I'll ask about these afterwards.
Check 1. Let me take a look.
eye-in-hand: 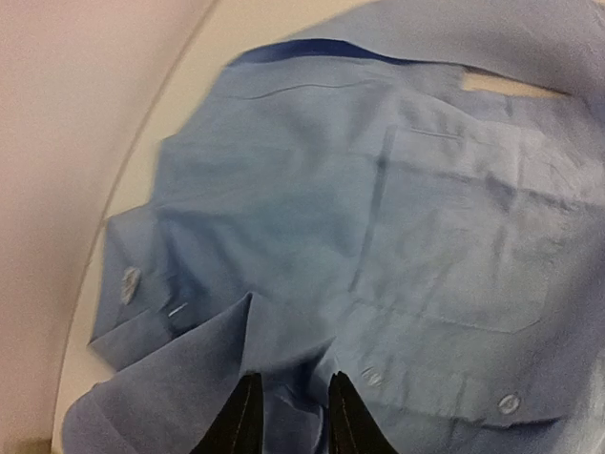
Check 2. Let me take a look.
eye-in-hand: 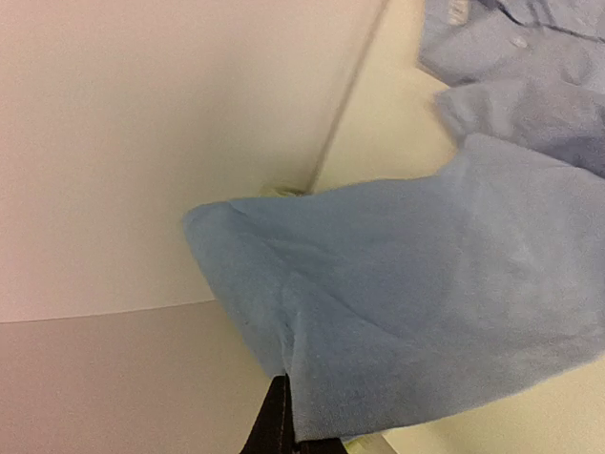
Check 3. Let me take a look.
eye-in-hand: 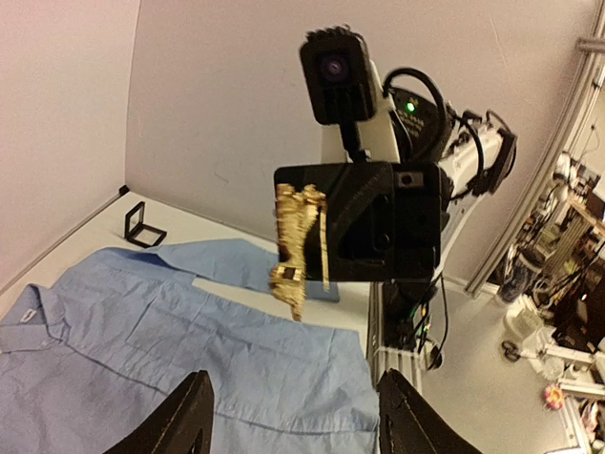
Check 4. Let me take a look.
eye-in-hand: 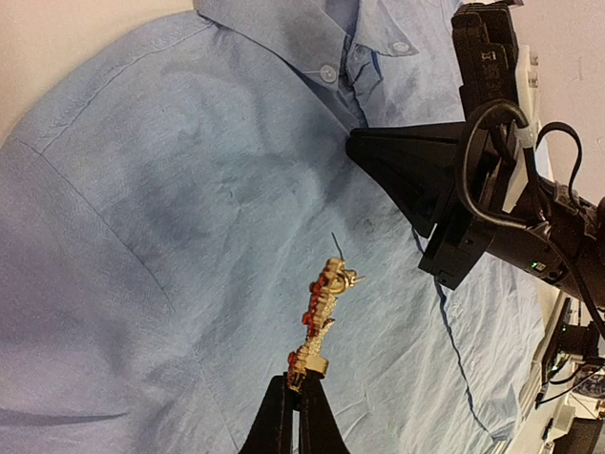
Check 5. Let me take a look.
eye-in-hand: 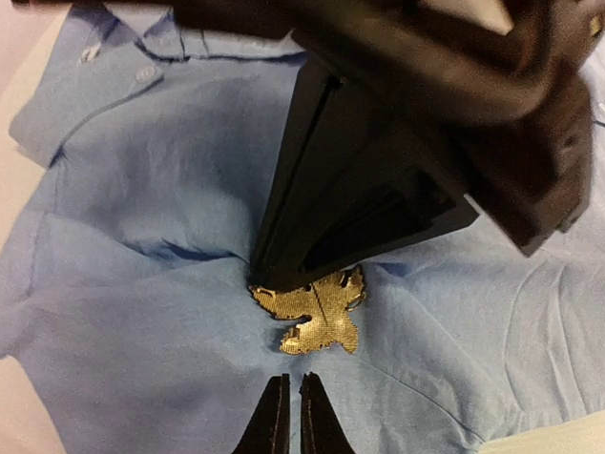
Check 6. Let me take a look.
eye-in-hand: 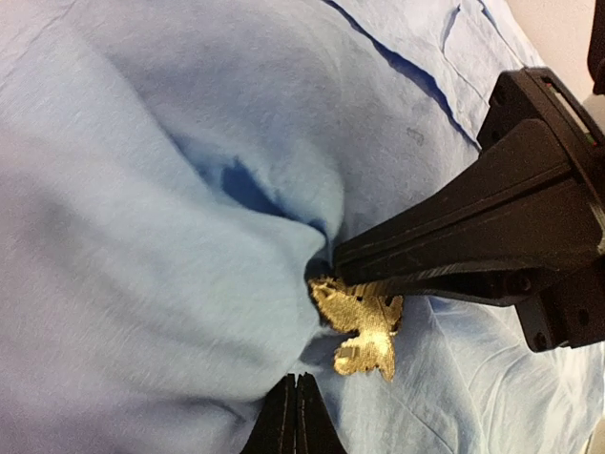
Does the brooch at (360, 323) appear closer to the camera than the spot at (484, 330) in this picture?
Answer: yes
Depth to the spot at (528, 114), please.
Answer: Around 87 mm.
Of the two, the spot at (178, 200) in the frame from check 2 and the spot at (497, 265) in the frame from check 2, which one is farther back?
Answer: The spot at (178, 200) in the frame from check 2, I'd say.
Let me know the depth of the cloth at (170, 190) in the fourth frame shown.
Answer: About 153 mm.
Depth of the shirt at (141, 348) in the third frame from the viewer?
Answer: About 470 mm.
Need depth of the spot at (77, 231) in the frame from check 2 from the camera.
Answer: Approximately 327 mm.
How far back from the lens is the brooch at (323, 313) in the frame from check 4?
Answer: Close to 91 mm.
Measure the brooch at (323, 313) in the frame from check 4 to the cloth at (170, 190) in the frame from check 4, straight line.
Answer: Somewhere around 104 mm.
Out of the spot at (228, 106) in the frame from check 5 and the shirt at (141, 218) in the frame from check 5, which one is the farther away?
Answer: The spot at (228, 106) in the frame from check 5, it's more distant.
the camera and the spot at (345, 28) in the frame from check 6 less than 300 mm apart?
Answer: yes
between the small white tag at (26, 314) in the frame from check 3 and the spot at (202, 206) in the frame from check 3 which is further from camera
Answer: The spot at (202, 206) in the frame from check 3 lies farther out.
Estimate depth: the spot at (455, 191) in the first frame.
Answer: It's about 193 mm away.
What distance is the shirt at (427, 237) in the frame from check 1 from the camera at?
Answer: Maybe 194 mm.
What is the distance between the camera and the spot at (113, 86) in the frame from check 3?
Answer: The camera is 655 mm from the spot at (113, 86) in the frame from check 3.
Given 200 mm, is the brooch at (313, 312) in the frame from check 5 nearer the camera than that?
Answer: yes
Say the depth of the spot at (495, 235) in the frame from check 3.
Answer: 751 mm, roughly.
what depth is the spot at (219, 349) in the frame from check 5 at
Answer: 121 mm, roughly.
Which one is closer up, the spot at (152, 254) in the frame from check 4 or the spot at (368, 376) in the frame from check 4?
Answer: Closer: the spot at (152, 254) in the frame from check 4
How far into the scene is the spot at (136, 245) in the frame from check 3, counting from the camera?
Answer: Close to 670 mm.
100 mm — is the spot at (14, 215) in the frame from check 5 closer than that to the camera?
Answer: no
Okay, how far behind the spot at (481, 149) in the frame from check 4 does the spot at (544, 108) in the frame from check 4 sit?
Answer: Around 344 mm, I think.
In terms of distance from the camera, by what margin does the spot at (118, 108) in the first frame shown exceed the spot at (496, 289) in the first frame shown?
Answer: The spot at (118, 108) in the first frame shown is farther by 132 mm.
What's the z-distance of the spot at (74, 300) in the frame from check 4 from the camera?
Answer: Around 125 mm.
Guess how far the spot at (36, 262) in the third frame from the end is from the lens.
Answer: 116 mm.
